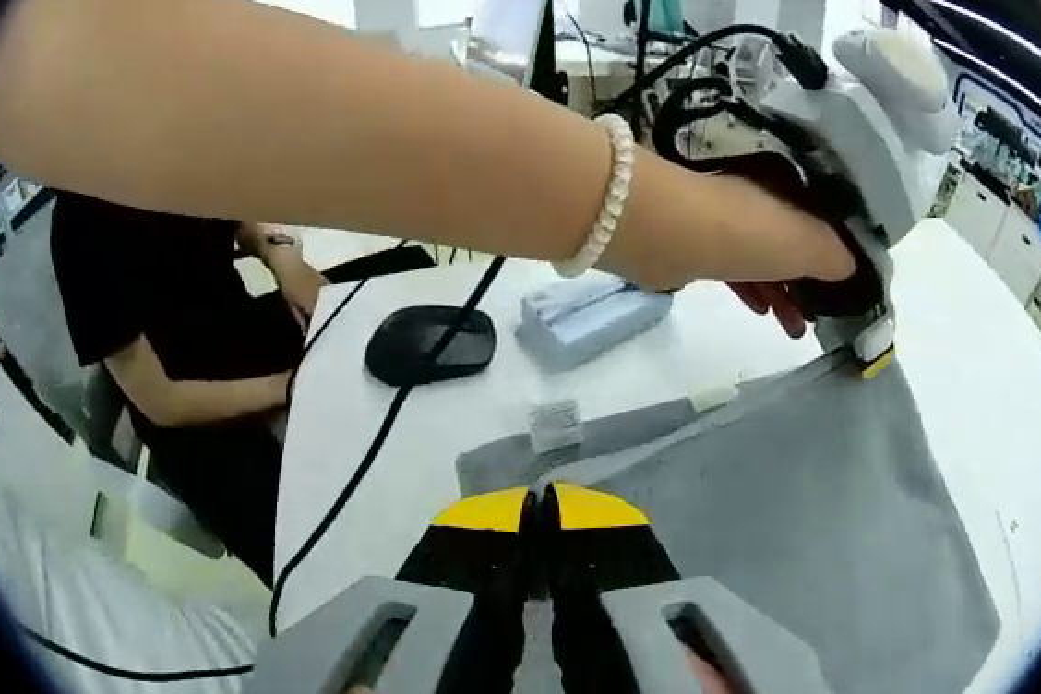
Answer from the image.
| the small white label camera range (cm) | 21.5 |
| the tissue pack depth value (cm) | 27.8 |
